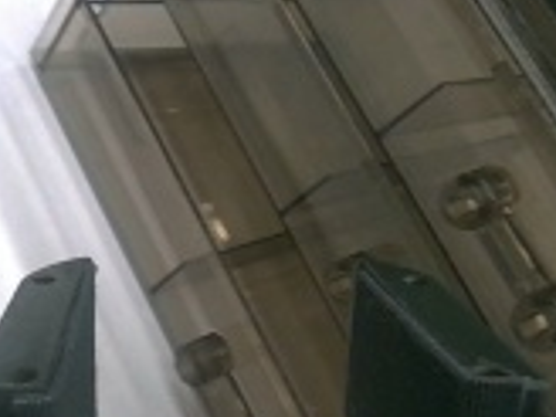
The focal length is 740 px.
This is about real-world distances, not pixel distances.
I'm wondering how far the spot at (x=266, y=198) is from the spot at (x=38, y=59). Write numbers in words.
eight centimetres
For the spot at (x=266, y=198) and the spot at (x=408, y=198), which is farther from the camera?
the spot at (x=266, y=198)
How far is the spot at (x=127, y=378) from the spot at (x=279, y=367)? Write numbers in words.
four centimetres
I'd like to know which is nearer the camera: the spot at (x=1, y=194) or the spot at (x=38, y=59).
the spot at (x=1, y=194)
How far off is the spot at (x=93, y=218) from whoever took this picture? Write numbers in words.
twenty centimetres
